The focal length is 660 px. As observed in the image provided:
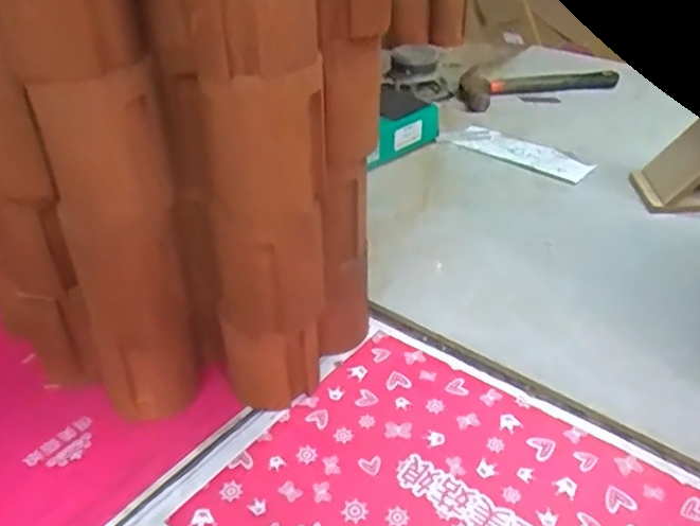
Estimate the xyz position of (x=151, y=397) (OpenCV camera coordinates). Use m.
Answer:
(-0.168, 0.113, 0.560)

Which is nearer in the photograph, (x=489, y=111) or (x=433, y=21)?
(x=489, y=111)

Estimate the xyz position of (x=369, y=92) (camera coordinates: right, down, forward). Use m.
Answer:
(0.014, -0.124, 0.484)

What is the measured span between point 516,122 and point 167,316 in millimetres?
591

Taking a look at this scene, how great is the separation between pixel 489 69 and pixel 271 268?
0.715 metres

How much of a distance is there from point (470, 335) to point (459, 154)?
327 mm

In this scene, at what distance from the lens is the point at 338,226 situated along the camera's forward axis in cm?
53.4

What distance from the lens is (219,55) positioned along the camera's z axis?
38.2cm

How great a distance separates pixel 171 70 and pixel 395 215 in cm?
37.4

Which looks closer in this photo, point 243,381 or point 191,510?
point 191,510

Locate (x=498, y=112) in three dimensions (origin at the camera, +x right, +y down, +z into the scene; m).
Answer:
(0.210, -0.213, 0.941)

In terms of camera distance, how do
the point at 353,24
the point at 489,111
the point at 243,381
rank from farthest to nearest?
the point at 489,111
the point at 243,381
the point at 353,24

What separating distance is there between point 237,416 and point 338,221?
0.605ft

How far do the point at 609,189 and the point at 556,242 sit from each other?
122mm

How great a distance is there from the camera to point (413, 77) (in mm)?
1009

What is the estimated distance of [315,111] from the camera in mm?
424

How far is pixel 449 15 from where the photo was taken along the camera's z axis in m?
1.148

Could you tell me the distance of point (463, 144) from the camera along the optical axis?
2.916 ft

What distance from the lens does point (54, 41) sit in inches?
16.10

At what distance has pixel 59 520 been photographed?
0.483 metres

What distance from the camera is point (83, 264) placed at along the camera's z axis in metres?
0.471

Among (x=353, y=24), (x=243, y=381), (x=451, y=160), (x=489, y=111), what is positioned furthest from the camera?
(x=489, y=111)

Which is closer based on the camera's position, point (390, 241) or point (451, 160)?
point (390, 241)
